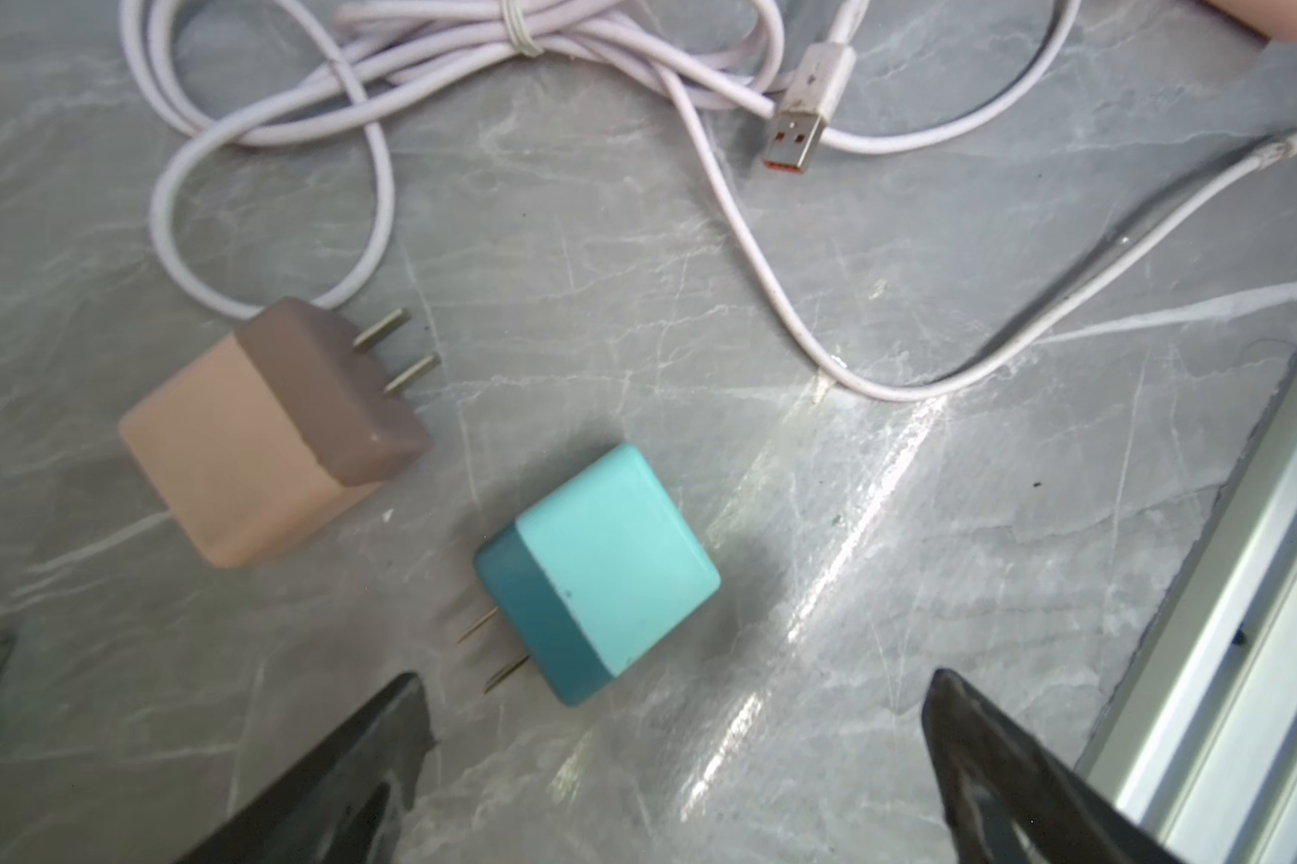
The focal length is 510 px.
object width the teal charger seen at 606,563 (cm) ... 4.4
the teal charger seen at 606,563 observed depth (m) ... 0.117
